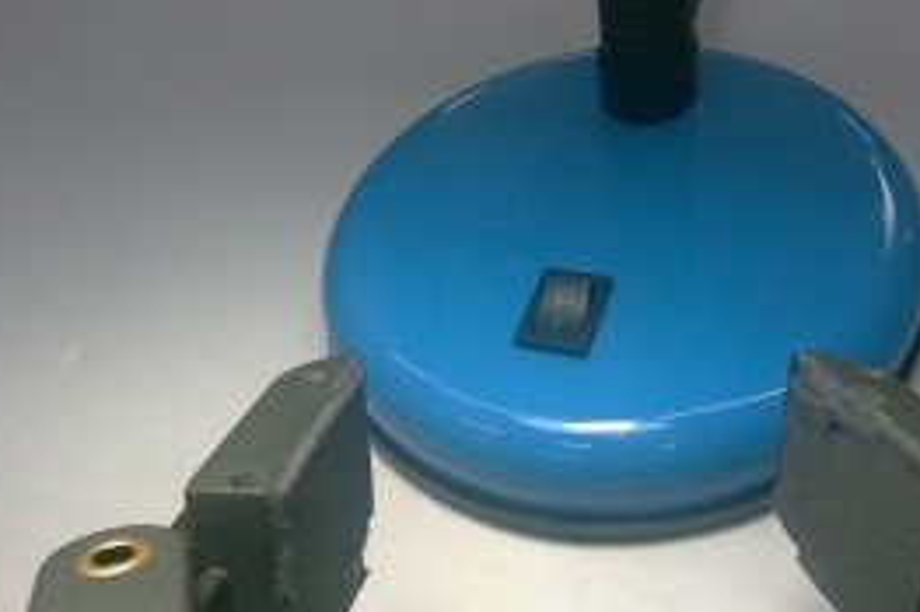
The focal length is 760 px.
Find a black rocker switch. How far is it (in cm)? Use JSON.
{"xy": [561, 312], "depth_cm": 15.2}
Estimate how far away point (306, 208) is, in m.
0.227
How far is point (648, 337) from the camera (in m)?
0.149
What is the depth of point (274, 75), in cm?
27.2
